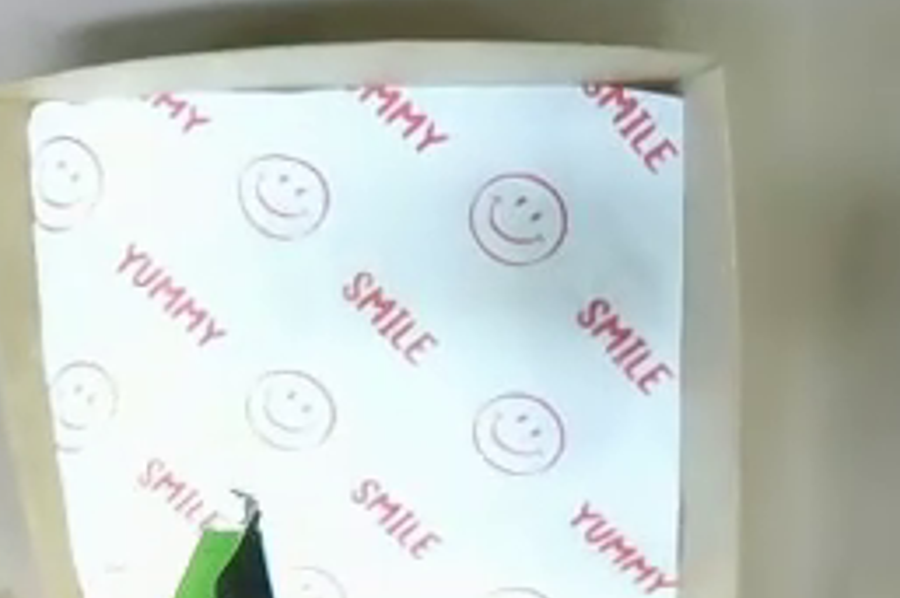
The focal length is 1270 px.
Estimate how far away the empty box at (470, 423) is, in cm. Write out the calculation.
Actual size ~ 13.9 cm
Edges: (10, 441), (734, 414)
Apparent size = sqrt((734 - 10)**2 + (441 - 414)**2) = 725 px
Depth = focal length * actual size / apparent size = 1270 * 13.9 / 725 = 24.3 cm
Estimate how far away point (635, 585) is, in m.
0.25
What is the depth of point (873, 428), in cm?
24.0
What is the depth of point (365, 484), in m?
0.25
